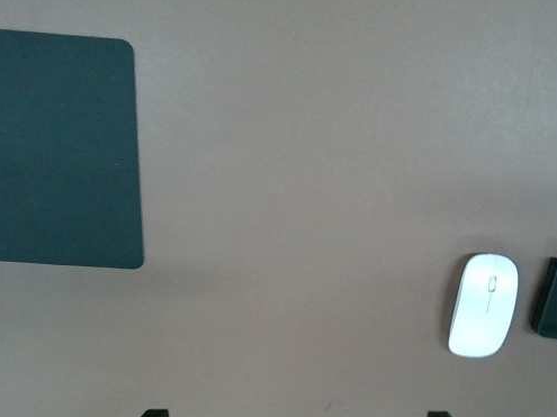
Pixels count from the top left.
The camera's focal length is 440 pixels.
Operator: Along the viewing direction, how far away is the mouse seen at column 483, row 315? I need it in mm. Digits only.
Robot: 434
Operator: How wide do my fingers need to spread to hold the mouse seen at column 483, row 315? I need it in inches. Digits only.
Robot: 2
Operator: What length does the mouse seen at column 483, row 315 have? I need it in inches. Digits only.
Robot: 4
